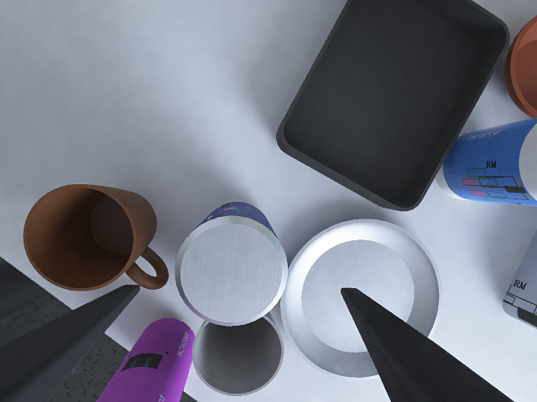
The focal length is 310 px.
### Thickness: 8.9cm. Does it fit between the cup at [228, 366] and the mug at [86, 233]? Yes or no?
no

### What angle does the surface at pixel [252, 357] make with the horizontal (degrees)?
83

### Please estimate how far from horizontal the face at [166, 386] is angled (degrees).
90

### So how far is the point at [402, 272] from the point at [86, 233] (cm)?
30.3

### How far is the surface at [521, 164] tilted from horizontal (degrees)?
89

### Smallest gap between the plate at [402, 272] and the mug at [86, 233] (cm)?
10.3

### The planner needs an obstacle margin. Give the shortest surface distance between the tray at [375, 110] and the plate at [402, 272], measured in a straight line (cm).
1.2

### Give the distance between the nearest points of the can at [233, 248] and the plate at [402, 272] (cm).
2.3

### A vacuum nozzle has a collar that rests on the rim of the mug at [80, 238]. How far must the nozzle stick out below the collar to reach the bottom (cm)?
7.2

